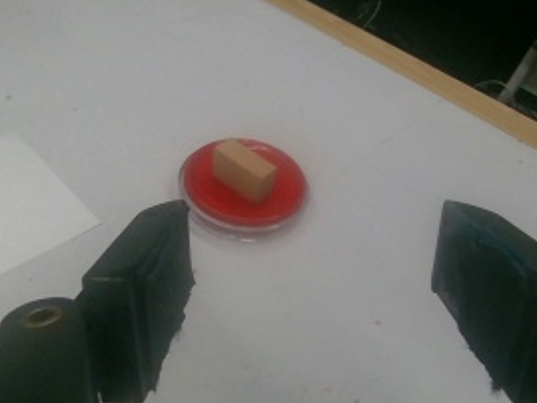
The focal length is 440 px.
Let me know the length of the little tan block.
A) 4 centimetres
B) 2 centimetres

A

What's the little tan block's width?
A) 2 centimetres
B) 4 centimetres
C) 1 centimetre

A

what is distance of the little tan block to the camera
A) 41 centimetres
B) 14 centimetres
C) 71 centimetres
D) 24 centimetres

D

